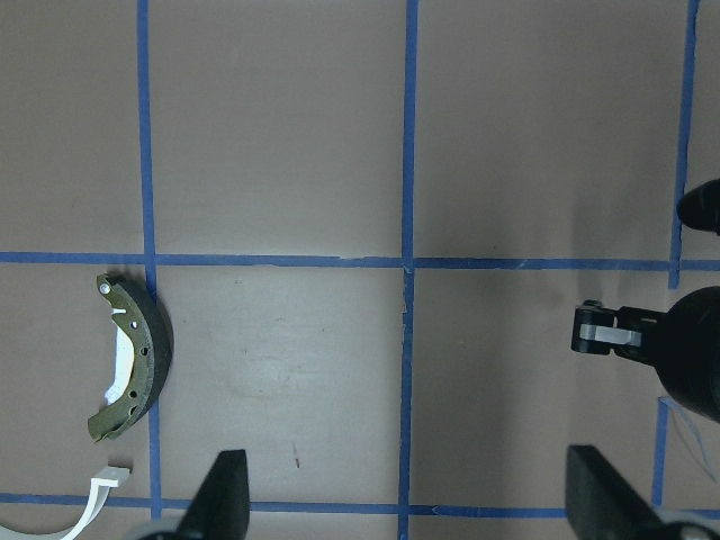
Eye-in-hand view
Say the depth of the spot at column 442, row 66.
46.1 cm.
Is distance camera to the spot at column 324, row 28 smaller than 20 cm? (Y/N)
N
Estimate the camera's range to the spot at column 45, row 253.
About 48.5 cm.
The spot at column 424, row 377 is how far from the camera?
About 48.8 cm from the camera.
What's the spatial distance between the spot at column 45, row 253 and the spot at column 39, row 339?
About 8.2 cm.
Let me know the depth of the spot at column 315, row 425.
49.5 cm or so.
Taking 20 cm as the threshold, is the spot at column 7, row 131 beyond it from the camera? (Y/N)
Y
